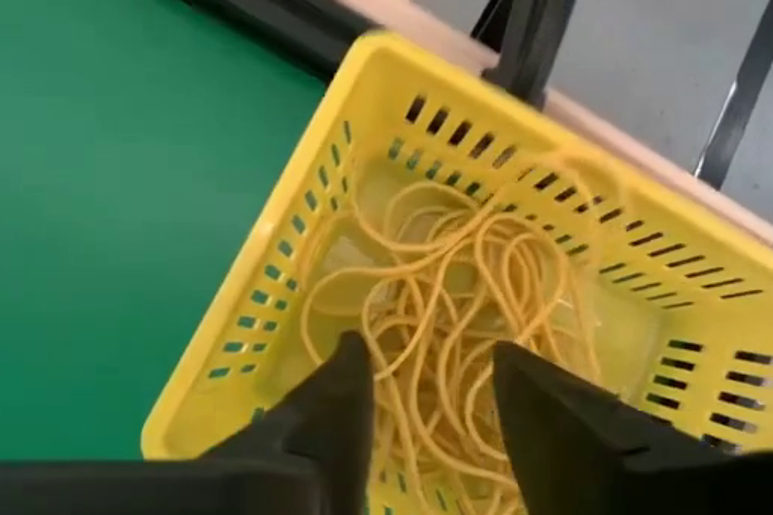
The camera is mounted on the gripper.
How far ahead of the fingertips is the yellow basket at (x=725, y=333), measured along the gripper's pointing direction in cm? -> 4.4 centimeters
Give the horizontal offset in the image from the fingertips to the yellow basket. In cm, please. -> right by 9.7 centimeters
